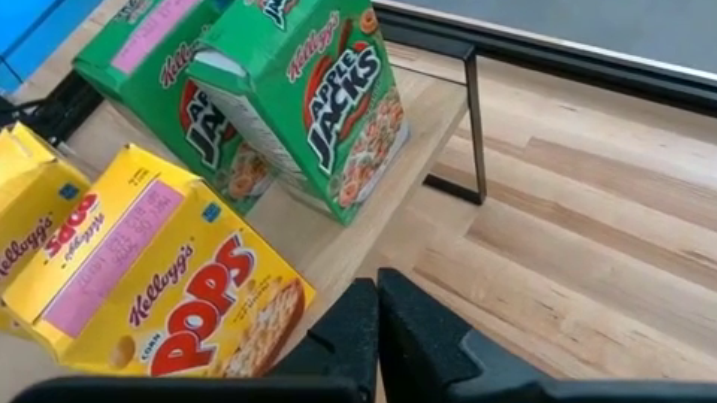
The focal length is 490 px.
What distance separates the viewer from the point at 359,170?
0.858 feet

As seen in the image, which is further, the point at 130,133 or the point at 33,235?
the point at 130,133

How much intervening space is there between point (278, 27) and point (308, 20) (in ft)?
0.05

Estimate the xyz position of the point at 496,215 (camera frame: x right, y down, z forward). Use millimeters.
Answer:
(116, 12, 417)

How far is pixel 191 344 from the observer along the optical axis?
188 mm

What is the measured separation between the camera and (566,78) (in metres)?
0.47

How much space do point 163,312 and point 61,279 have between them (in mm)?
37

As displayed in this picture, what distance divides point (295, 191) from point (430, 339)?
0.668ft

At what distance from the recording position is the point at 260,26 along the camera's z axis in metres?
0.18

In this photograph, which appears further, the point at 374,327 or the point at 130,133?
the point at 130,133

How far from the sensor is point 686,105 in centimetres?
41.6

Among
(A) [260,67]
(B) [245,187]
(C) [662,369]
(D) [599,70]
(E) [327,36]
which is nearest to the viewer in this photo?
(A) [260,67]

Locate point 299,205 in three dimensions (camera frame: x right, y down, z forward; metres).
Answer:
(-0.036, 0.002, 0.291)

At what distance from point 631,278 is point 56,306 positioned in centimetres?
37.0

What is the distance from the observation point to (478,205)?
426 millimetres

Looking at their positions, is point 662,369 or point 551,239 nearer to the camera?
point 662,369

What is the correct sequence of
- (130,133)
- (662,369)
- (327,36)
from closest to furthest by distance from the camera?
(327,36) < (662,369) < (130,133)

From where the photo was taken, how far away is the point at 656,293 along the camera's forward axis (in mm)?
358

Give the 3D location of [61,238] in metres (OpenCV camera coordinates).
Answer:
(-0.099, 0.012, 0.155)

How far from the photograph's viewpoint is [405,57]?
316 millimetres

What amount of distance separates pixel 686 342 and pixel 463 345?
347 millimetres

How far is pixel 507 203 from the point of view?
16.54 inches

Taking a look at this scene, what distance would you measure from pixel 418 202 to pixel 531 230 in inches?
3.82
